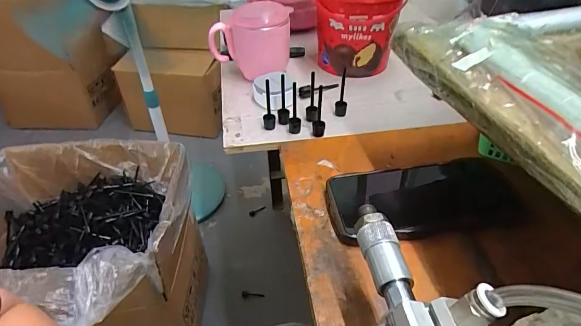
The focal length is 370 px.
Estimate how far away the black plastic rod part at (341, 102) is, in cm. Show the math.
Endpoints: (343, 67), (343, 116)
Actual size ≈ 6.0 cm
Size in pixels = 116 − 67 = 49 px
Depth = focal length × actual size / size in pixels = 370 × 6.0 / 49 = 45.3 cm
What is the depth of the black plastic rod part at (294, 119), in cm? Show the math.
Endpoints: (295, 82), (294, 134)
Actual size ≈ 6.1 cm
Size in pixels = √((295 − 294)² + (134 − 82)²) = 52 px
Depth = focal length × actual size / size in pixels = 370 × 6.1 / 52 = 43.4 cm
